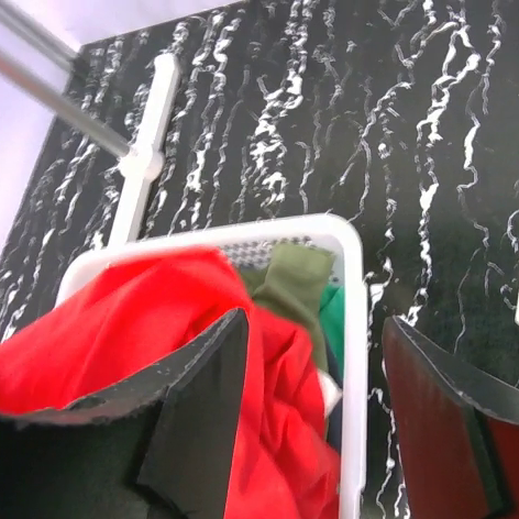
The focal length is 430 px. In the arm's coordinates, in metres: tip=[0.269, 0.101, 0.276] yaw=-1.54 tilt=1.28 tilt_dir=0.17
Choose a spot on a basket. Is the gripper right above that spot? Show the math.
Basket: at (246, 244)
Going straight down, the gripper lands at: (443, 392)
Offset right in the picture ≈ -0.143 m
Offset up in the picture ≈ 0.128 m
Picture right, in the arm's axes = (cos(yaw), sin(yaw)) = (cos(-1.54), sin(-1.54)) = (0.031, -1.000)
Picture up, in the arm's axes = (-sin(yaw), cos(yaw)) = (1.000, 0.031)
Move = offset right * picture right + offset up * picture up = -0.143 * (0.031, -1.000) + 0.128 * (1.000, 0.031) = (0.124, 0.147) m
New position = tip + move = (0.269, 0.101) + (0.124, 0.147) = (0.393, 0.248) m
Length of the move = sqrt(0.124^2 + 0.147^2) = 0.192 m
Lined up (within 0.02 m)? 0.192 >= 0.02, so no
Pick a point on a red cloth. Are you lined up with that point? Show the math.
Red cloth: at (143, 308)
Going straight down, the gripper lands at: (443, 392)
Offset right in the picture ≈ -0.147 m
Offset up in the picture ≈ 0.042 m
Picture right, in the arm's axes = (cos(yaw), sin(yaw)) = (cos(-1.54), sin(-1.54)) = (0.031, -1.000)
Picture up, in the arm's axes = (-sin(yaw), cos(yaw)) = (1.000, 0.031)
Move = offset right * picture right + offset up * picture up = -0.147 * (0.031, -1.000) + 0.042 * (1.000, 0.031) = (0.037, 0.148) m
New position = tip + move = (0.269, 0.101) + (0.037, 0.148) = (0.306, 0.249) m
Length of the move = sqrt(0.037^2 + 0.148^2) = 0.153 m
Lined up (within 0.02 m)? 0.153 >= 0.02, so no
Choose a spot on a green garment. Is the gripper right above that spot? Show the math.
Green garment: at (287, 288)
Going straight down, the gripper lands at: (443, 392)
Offset right in the picture ≈ -0.105 m
Offset up in the picture ≈ 0.083 m
Picture right, in the arm's axes = (cos(yaw), sin(yaw)) = (cos(-1.54), sin(-1.54)) = (0.031, -1.000)
Picture up, in the arm's axes = (-sin(yaw), cos(yaw)) = (1.000, 0.031)
Move = offset right * picture right + offset up * picture up = -0.105 * (0.031, -1.000) + 0.083 * (1.000, 0.031) = (0.080, 0.108) m
New position = tip + move = (0.269, 0.101) + (0.080, 0.108) = (0.349, 0.209) m
Length of the move = sqrt(0.080^2 + 0.108^2) = 0.134 m
Lined up (within 0.02 m)? 0.134 >= 0.02, so no
